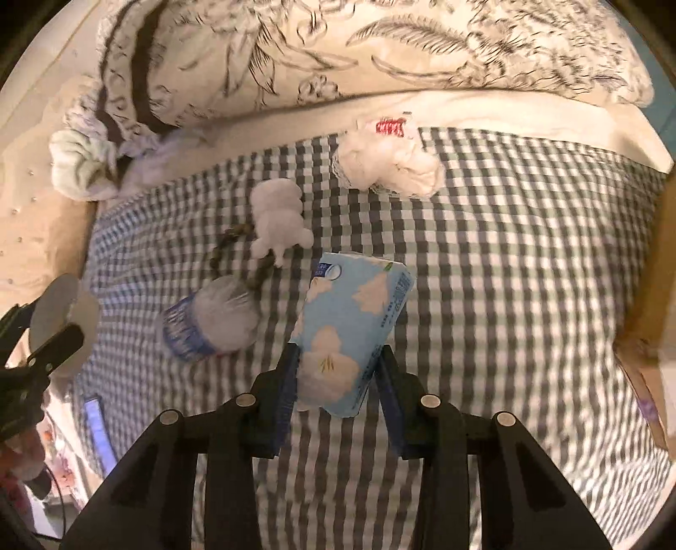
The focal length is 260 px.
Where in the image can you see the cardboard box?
(651, 330)

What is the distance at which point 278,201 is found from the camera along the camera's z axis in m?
0.193

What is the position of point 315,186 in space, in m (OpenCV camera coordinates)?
(-0.021, -0.087, 0.220)

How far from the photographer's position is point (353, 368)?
0.339 feet

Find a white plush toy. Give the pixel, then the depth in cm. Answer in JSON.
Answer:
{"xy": [279, 216], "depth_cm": 19.3}

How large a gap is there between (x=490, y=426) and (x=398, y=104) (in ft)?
0.942

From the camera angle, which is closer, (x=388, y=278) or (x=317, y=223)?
(x=388, y=278)

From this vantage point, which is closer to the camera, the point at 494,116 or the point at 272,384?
the point at 272,384

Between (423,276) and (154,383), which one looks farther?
(154,383)

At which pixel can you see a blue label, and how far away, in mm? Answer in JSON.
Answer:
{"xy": [186, 331], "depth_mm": 168}

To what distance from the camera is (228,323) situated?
0.169m

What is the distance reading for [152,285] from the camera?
25.2 cm

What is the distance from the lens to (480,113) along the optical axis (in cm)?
19.7

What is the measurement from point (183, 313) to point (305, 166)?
169 millimetres

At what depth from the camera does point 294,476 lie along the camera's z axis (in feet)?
0.531

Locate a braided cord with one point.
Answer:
(241, 230)

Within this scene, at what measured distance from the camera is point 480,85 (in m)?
0.190

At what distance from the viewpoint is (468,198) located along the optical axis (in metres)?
0.184

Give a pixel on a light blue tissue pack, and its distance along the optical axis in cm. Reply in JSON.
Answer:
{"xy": [355, 322], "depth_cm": 11.0}

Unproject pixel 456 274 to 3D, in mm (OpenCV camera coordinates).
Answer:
(85, -7, 174)

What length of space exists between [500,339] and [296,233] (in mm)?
174

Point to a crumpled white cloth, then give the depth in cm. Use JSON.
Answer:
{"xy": [389, 165], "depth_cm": 18.7}

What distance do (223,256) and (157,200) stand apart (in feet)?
0.592
